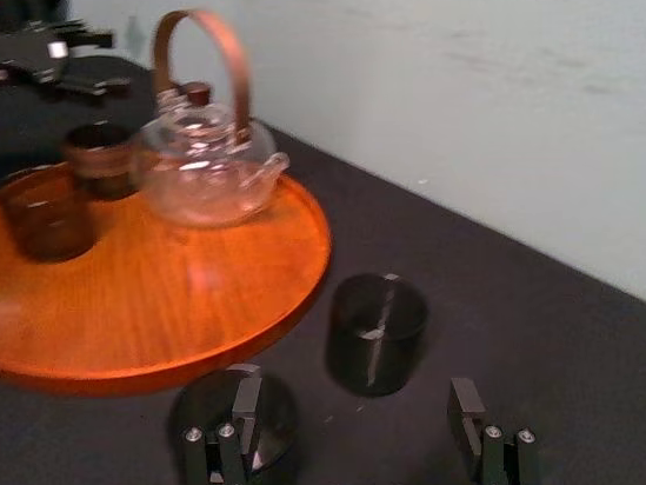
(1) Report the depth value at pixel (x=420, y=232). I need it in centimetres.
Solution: 48.8 cm
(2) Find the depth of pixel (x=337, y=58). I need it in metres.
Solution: 0.579 m
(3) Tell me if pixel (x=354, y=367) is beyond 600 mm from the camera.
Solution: No
